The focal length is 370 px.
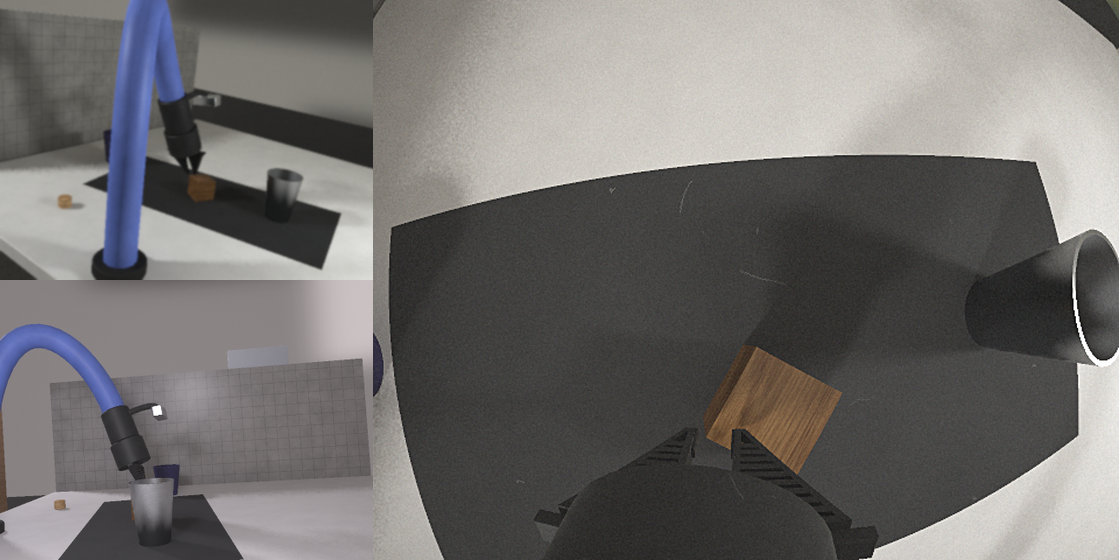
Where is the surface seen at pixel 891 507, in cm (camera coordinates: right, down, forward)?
(10.0, 15.6, 20.9)

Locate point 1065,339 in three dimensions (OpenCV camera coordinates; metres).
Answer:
(0.167, 0.031, 0.143)

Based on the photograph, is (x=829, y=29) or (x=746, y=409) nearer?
(x=746, y=409)

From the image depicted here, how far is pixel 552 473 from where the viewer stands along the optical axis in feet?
0.602

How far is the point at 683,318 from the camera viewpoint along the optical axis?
210 mm

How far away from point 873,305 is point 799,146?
0.116m

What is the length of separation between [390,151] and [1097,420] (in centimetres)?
71.5

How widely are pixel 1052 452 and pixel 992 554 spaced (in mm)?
107

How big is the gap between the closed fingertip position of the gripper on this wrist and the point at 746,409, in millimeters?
17

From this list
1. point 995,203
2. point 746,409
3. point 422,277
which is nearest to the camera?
point 746,409

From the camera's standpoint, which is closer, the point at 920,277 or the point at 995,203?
the point at 920,277

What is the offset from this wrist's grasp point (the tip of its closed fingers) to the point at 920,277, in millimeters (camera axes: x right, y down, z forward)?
(133, -69, 82)

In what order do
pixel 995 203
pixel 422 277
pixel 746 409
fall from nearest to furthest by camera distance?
pixel 746 409 → pixel 422 277 → pixel 995 203

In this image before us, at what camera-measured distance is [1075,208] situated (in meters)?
0.280

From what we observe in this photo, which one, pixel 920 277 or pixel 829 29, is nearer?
pixel 920 277

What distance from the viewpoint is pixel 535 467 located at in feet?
0.598

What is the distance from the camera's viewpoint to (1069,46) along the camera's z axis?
0.351 meters

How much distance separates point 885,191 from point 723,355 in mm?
155

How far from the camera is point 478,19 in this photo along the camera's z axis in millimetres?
220

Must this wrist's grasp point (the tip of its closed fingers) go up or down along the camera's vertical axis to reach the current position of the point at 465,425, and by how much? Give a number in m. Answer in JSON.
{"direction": "down", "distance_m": 0.026}

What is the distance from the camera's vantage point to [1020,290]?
17.8 centimetres

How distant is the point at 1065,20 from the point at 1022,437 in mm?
703

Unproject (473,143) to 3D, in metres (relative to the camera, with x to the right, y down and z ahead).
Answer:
(-0.197, -0.098, 0.206)

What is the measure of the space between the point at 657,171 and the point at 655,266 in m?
0.060

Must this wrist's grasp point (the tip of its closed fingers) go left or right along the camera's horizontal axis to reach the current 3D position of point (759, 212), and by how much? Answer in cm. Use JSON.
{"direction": "right", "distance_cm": 2.2}

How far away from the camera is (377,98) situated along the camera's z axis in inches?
7.69

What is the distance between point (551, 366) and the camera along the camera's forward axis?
19.4 centimetres
